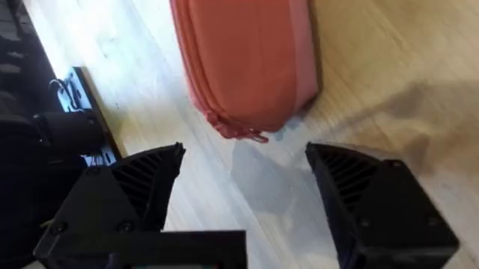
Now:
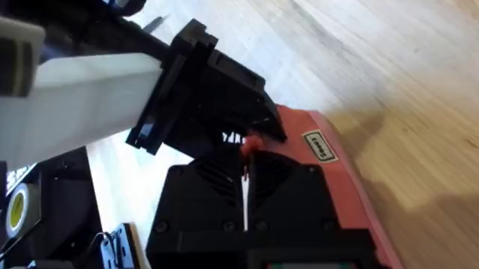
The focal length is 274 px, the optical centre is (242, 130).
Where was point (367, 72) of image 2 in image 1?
out of view
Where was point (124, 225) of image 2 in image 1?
[75, 69]
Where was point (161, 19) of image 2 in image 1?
out of view
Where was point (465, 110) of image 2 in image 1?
out of view
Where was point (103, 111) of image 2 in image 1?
out of view
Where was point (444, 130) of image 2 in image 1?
out of view
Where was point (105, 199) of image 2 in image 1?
[53, 51]
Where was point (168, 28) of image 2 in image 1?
out of view
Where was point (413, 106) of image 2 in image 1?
out of view
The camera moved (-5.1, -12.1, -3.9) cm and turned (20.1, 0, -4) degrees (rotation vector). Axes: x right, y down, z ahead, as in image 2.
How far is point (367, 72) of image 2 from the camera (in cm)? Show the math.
Same point in image 1: out of view, so can't triangulate
Depth: about 30.0 cm
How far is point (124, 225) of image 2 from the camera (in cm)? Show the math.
Same point in image 1: (75, 69)
Lens distortion: small
Without the rotation = (75, 69) rotated by (-20.1, 0, 4) degrees = (80, 155)
Parallax in y = 155 - 225 = -70 px
Pixels from centre = 155 - 130 = 25 px
Depth = (focal length * move down - pixels from centre * move ahead) / parallax = (274 * (-12.1) - 25 * (-3.9)) / (-70) = (-3315.4 - (-97.5)) / (-70) = -3217.9 / (-70) = 46.0 cm
